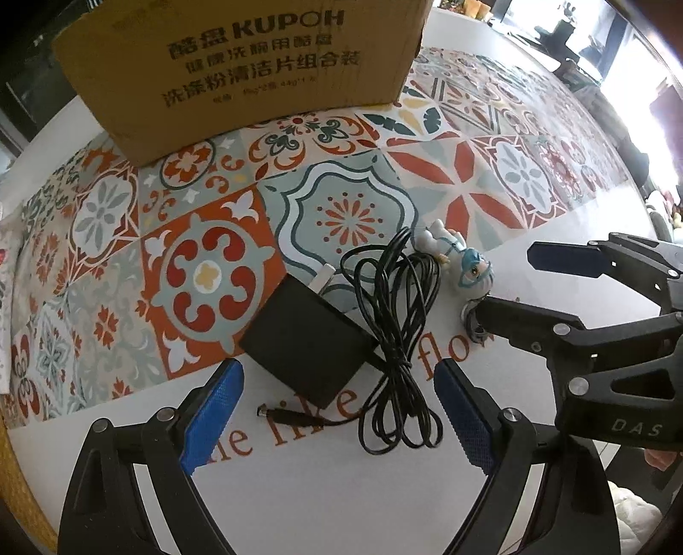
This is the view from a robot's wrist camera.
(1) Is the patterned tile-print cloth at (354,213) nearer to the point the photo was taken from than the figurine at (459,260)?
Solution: No
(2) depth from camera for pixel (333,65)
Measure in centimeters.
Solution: About 12.9 cm.
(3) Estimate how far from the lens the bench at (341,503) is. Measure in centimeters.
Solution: 11.6 cm from the camera.
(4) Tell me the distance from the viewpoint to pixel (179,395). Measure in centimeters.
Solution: Roughly 12.3 cm from the viewpoint.
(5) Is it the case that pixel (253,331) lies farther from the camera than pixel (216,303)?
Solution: No
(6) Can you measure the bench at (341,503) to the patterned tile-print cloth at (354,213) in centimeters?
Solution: Just about 17.6 cm.
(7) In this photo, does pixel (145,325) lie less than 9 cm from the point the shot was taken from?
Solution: No
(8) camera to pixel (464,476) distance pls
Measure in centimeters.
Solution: Its depth is about 12.4 cm.
